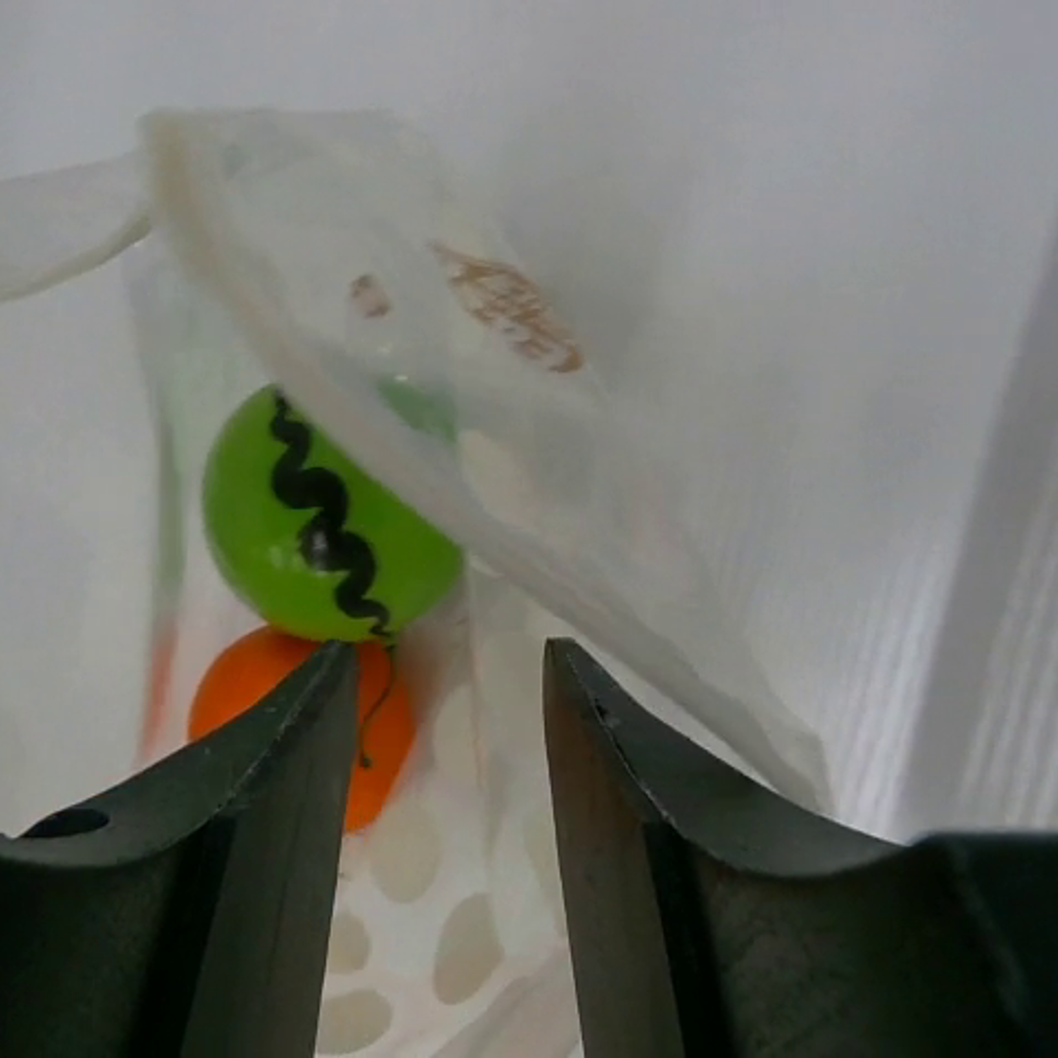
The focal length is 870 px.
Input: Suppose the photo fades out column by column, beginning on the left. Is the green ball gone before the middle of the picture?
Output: yes
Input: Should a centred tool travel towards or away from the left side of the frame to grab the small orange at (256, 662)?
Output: towards
